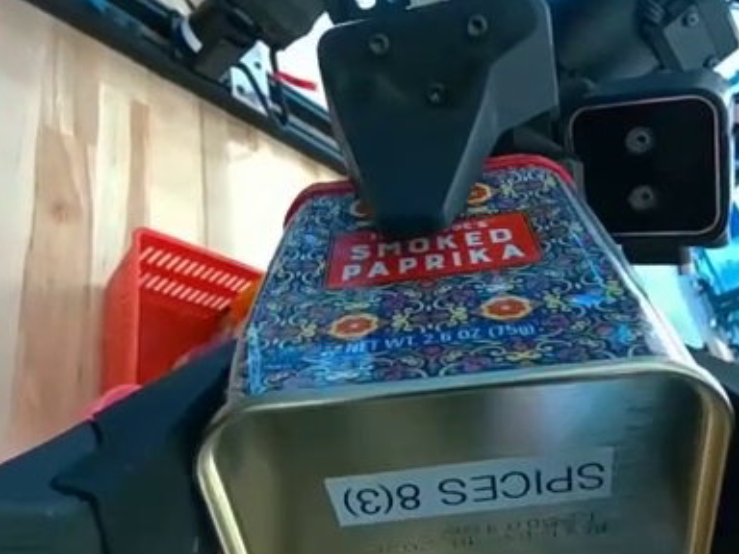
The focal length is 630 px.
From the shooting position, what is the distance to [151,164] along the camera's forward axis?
0.521 m

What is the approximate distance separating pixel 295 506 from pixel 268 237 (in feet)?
1.736

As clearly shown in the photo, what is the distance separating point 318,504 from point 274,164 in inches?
23.85

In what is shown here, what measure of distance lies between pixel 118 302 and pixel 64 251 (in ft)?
0.186

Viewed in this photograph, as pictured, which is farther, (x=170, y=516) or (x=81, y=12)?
(x=81, y=12)

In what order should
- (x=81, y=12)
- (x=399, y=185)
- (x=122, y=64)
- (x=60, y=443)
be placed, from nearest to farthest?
(x=60, y=443) < (x=399, y=185) < (x=81, y=12) < (x=122, y=64)

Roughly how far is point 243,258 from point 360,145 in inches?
17.63

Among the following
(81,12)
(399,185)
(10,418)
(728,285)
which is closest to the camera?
(399,185)

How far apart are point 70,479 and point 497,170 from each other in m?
0.097

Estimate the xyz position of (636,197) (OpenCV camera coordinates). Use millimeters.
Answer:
(85, -25, 195)

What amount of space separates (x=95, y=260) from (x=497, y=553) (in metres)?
0.416

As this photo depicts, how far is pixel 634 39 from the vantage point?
228 millimetres

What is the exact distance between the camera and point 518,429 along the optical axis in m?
0.074

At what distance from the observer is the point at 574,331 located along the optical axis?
0.254 ft

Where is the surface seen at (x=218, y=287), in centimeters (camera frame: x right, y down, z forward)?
(-11.1, 0.8, 47.1)

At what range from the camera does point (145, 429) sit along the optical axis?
0.242 feet

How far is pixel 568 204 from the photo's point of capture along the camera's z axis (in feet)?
0.361

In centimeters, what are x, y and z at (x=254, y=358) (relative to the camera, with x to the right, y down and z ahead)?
(-1.5, 1.1, 8.4)

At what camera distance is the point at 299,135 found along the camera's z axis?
68.8 cm

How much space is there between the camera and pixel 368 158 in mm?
120

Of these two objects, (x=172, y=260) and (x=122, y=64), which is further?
(x=122, y=64)

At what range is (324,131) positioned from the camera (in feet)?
2.405

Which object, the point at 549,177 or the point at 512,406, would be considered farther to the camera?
the point at 549,177
